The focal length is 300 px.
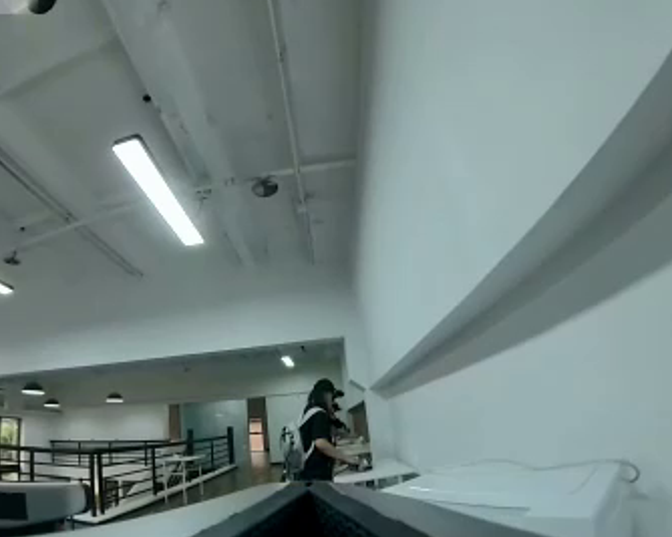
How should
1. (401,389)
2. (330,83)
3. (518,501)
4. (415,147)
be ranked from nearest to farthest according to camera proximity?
1. (518,501)
2. (415,147)
3. (330,83)
4. (401,389)

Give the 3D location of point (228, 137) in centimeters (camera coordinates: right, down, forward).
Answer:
(-85.2, -109.4, 238.7)

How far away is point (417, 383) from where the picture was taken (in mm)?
1984

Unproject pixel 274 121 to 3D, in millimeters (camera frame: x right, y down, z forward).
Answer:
(-461, -1164, 2327)

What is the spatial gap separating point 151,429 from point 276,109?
4.297 m

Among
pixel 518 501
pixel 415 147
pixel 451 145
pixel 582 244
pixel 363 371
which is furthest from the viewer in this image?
pixel 363 371

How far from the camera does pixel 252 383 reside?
3.859 m

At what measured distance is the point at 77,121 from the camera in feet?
6.301

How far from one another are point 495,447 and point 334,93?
7.302 feet

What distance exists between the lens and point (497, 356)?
1000 millimetres

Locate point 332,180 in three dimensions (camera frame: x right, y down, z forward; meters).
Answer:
(-0.023, -0.795, 2.747)

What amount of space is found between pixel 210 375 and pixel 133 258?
1.933 metres

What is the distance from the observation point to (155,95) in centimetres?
193.2

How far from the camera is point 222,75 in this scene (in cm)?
193.3

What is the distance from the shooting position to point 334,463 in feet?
6.719

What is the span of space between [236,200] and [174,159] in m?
0.724

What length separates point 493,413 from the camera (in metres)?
1.002

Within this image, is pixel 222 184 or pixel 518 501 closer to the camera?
pixel 518 501

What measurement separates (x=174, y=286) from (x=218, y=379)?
4.698ft

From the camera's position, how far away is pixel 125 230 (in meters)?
3.163

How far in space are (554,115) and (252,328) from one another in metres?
3.608

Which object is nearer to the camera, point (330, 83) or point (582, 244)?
point (582, 244)

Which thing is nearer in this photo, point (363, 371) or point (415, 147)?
point (415, 147)
